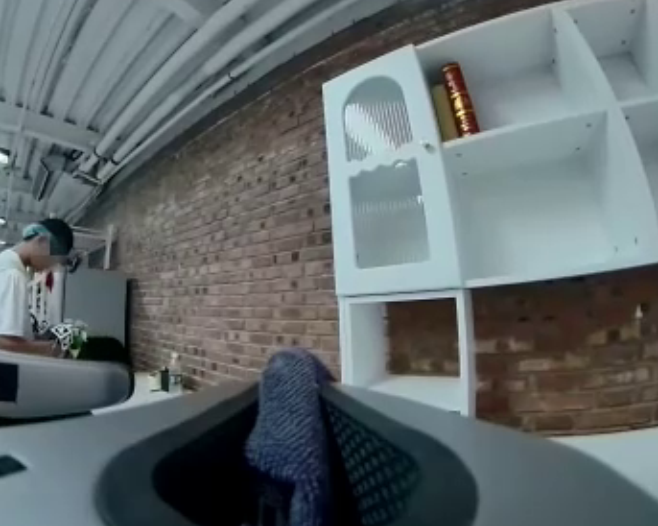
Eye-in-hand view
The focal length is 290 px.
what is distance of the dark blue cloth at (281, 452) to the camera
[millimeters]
76
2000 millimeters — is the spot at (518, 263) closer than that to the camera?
yes
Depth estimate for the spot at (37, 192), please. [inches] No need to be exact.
103
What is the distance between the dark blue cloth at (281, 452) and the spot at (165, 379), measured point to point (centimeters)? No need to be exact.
169
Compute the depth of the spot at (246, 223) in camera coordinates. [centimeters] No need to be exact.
140
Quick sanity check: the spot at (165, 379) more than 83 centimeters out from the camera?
yes
